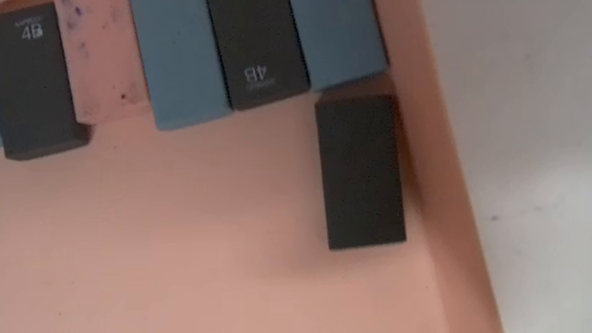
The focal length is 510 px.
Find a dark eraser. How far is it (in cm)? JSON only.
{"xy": [354, 122], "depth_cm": 15.8}
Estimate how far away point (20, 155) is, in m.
0.165
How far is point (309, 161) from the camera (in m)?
0.168
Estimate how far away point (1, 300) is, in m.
0.175
